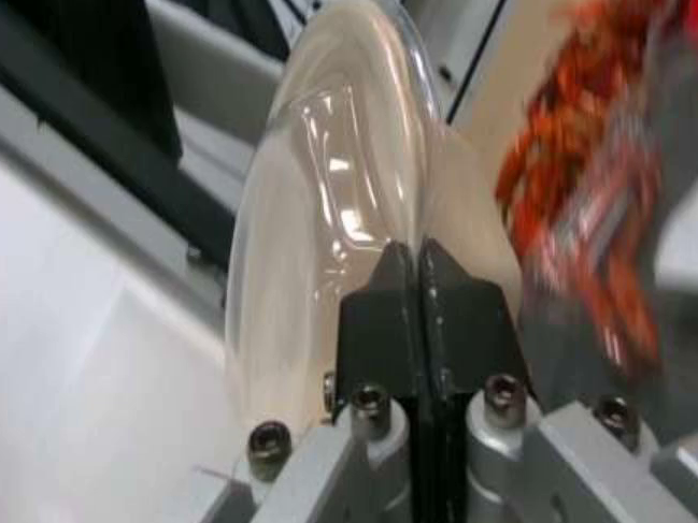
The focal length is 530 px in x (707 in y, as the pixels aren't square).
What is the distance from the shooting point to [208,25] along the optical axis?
3.409ft

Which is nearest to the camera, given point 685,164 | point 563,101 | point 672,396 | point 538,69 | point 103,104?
point 672,396

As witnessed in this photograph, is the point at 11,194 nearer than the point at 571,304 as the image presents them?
No

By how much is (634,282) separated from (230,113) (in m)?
1.208

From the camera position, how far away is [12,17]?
623mm

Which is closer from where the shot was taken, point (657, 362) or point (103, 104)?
point (657, 362)

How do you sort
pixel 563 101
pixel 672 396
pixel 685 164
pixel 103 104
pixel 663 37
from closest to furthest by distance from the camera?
pixel 672 396, pixel 685 164, pixel 663 37, pixel 563 101, pixel 103 104

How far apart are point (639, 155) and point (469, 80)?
2772 mm

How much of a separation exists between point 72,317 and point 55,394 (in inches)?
2.21

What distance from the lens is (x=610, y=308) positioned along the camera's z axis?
192 mm

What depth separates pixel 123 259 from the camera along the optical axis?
0.562 metres

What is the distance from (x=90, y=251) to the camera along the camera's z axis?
52.0 centimetres

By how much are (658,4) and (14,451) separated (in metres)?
0.574

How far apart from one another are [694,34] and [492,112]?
1.062ft

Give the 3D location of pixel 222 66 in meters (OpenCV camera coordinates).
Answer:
(-0.266, -0.309, 1.100)

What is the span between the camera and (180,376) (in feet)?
1.607

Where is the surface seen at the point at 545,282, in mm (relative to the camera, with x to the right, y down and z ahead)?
(84, 7, 222)

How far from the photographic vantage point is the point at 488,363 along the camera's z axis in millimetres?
109

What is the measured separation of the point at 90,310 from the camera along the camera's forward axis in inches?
20.37

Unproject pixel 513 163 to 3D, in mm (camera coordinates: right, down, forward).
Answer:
(96, -43, 303)

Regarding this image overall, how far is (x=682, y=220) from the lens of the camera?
181mm

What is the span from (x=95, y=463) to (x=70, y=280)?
134 mm

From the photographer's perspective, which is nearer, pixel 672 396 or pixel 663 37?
pixel 672 396
